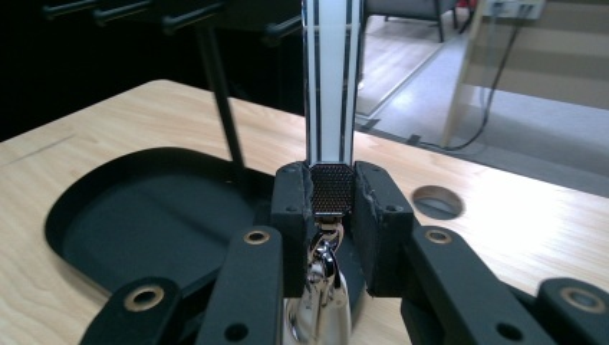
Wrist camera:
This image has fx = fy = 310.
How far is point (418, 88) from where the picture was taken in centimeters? 205.4 centimeters
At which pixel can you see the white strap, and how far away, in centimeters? (331, 79), 8.9 centimeters
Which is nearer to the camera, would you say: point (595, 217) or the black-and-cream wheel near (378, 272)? I don't see any black-and-cream wheel in this image.
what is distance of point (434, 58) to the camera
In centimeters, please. 249.4 centimeters
